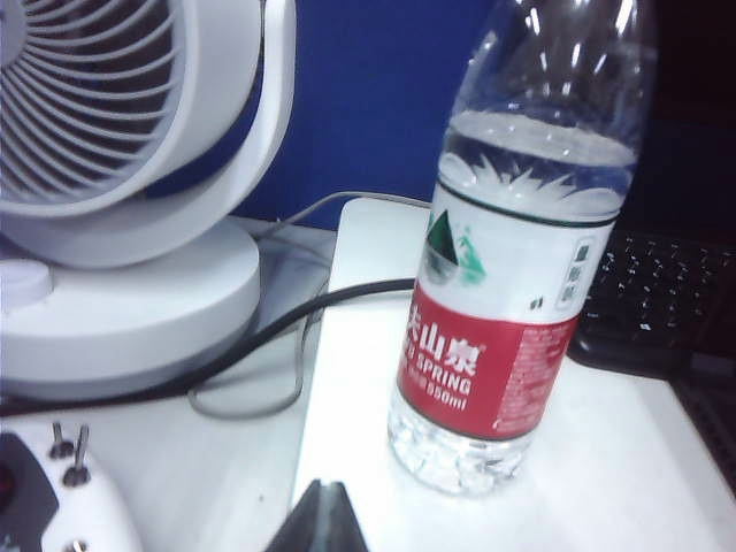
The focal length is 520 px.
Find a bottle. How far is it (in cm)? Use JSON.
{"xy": [541, 148], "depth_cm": 15.7}
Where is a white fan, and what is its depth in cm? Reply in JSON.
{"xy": [129, 288], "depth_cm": 32.1}
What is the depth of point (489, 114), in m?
0.162
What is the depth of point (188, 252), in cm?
37.1
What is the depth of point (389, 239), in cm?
42.2
